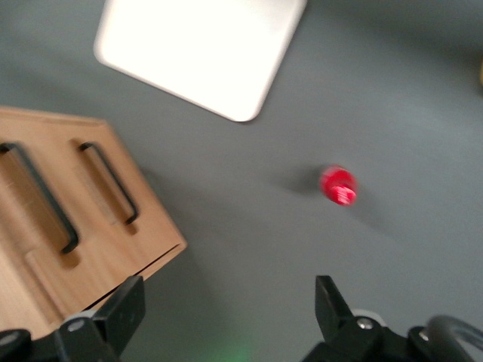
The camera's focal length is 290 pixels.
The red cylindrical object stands 19cm high.
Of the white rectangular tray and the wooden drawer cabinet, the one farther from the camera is the white rectangular tray.
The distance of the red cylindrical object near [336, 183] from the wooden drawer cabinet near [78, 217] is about 39cm.
